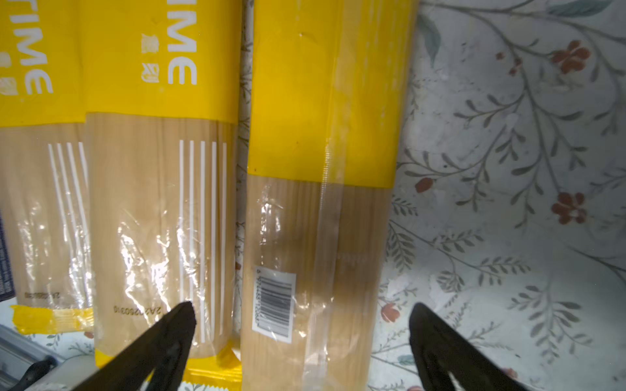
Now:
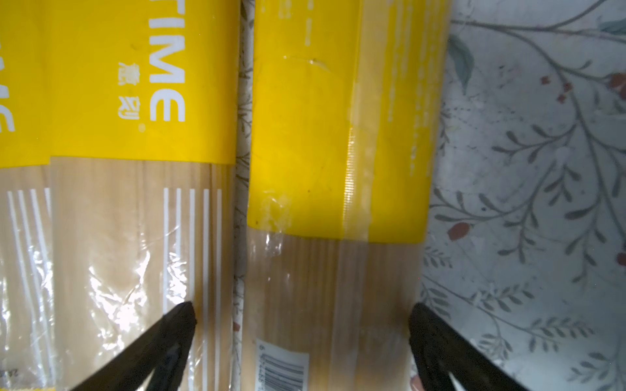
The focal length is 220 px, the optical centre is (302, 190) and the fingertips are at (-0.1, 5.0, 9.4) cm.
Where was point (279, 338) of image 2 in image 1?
[273, 262]
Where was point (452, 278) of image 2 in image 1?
[418, 224]
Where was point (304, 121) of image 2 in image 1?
[293, 85]
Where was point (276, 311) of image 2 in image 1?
[270, 239]
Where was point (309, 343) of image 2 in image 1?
[296, 265]
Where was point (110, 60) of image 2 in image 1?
[134, 31]
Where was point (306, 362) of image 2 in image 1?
[294, 280]
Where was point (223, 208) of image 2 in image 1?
[228, 157]
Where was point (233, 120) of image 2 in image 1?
[236, 87]
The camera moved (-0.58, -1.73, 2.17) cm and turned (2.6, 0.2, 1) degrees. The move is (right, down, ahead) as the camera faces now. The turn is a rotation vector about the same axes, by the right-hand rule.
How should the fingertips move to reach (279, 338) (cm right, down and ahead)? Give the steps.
In image 1: (273, 262)
Lens distortion: small
Without the rotation = (273, 262) rotated by (-2.6, -0.2, -1) degrees = (273, 274)
Shift in y = 274 - 338 = -64 px
Pixels from centre = 274 - 190 = 84 px
Depth = (focal length * move down - pixels from centre * move ahead) / shift = (220 * (-1.73) - 84 * 2.17) / (-64) = (-380.6 - 182.28) / (-64) = -562.88 / (-64) = 8.8 cm
Right of the camera ≈ -0.9 cm
Down from the camera ≈ 5.6 cm
Offset = (right, down, depth) - fingertips = (-0.9, 5.6, 8.8) - (-0.1, 5.0, 9.4) = (-0.8, 0.6, -0.6) cm
Between the fingers? yes
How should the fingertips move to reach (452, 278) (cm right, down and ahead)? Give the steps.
In image 1: (418, 224)
Lens distortion: small
Without the rotation = (418, 224) rotated by (-2.6, -0.2, -1) degrees = (419, 232)
Shift in y = 232 - 278 = -46 px
Pixels from centre = 232 - 190 = 42 px
Depth = (focal length * move down - pixels from centre * move ahead) / shift = (220 * (-1.73) - 42 * 2.17) / (-46) = (-380.6 - 91.14) / (-46) = -471.74 / (-46) = 10.3 cm
Right of the camera ≈ 7.1 cm
Down from the camera ≈ 3.9 cm
Offset = (right, down, depth) - fingertips = (7.1, 3.9, 10.3) - (-0.1, 5.0, 9.4) = (7.2, -1.1, 0.9) cm
Between the fingers? no
